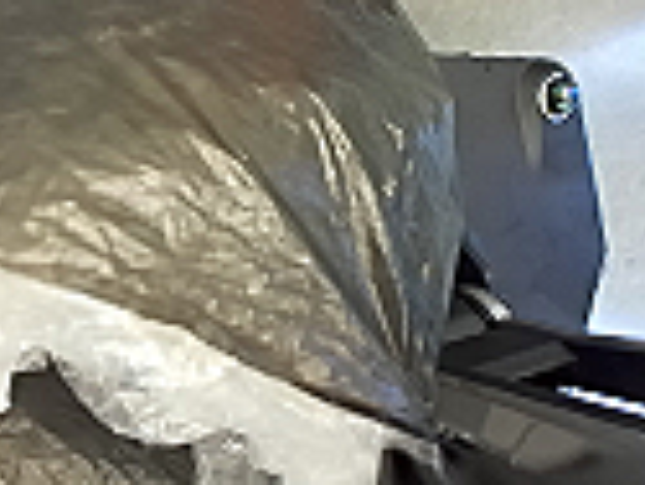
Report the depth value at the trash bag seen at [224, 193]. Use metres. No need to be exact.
0.13
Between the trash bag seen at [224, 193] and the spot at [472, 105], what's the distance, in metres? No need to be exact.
0.46
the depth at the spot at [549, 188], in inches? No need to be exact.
22
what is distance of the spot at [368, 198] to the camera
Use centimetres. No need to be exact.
14
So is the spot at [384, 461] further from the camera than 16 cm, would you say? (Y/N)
N
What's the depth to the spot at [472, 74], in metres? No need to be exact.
0.53
